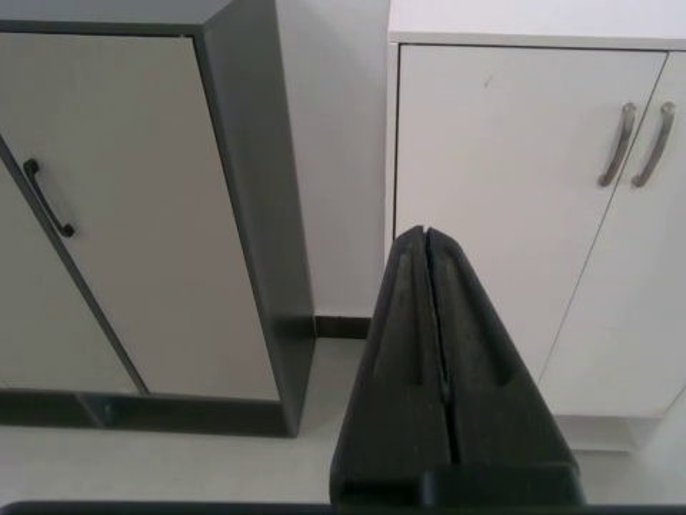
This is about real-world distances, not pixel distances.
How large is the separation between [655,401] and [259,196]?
72.7 centimetres

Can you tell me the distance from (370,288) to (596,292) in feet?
1.642

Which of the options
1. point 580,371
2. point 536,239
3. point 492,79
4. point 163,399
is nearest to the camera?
point 492,79

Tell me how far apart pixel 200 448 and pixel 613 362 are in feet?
2.504

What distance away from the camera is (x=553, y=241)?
1.798ft

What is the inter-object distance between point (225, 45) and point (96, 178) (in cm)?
21.1

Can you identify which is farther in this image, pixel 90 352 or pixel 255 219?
pixel 90 352

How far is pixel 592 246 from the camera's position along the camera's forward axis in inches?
21.59

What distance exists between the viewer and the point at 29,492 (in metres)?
0.871

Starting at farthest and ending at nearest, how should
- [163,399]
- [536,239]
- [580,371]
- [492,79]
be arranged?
[163,399] > [580,371] > [536,239] > [492,79]

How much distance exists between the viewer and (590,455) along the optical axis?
87.1cm

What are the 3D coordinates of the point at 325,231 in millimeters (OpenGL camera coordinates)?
(-34, 51, -928)

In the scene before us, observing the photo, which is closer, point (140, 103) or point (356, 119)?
point (140, 103)

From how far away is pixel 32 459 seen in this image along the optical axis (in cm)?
94.7

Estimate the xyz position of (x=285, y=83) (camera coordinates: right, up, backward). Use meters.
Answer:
(-0.088, 0.267, -0.740)

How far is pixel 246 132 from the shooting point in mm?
561

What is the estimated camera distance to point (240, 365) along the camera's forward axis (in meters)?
0.773

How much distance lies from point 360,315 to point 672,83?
771 mm

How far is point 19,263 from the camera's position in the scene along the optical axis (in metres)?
0.669

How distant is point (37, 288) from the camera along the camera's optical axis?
2.286 feet

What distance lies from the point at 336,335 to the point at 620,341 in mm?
622

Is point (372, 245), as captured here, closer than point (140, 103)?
No

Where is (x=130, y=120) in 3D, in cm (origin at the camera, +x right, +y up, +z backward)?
(-21.3, 13.8, -49.9)
